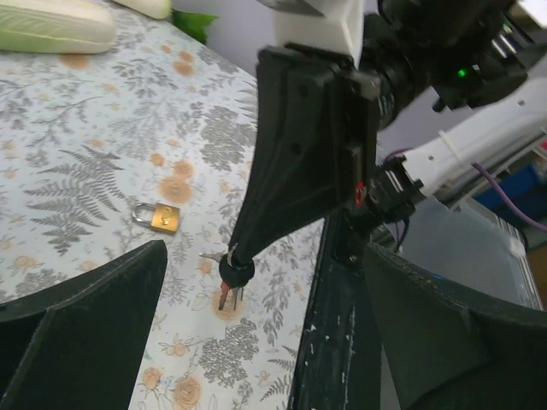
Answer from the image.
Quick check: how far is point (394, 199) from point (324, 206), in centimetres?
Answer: Estimated: 30.1 centimetres.
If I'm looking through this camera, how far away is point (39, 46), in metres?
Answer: About 0.466 metres from the camera.
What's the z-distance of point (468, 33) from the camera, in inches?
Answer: Approximately 8.9 inches.
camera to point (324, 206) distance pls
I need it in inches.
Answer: It's about 9.1 inches away.
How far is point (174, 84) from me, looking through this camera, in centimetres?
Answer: It's roughly 58.5 centimetres from the lens.
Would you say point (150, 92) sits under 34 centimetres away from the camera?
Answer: No
